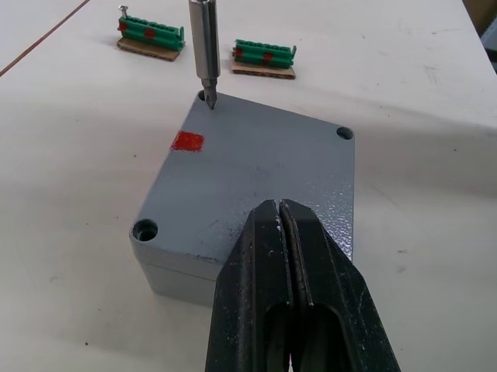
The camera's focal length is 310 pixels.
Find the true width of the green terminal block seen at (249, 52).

approximately 0.016 m

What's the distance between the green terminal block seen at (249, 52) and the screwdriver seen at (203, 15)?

approximately 0.140 m

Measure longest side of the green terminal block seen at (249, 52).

approximately 0.046 m

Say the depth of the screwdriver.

approximately 0.102 m

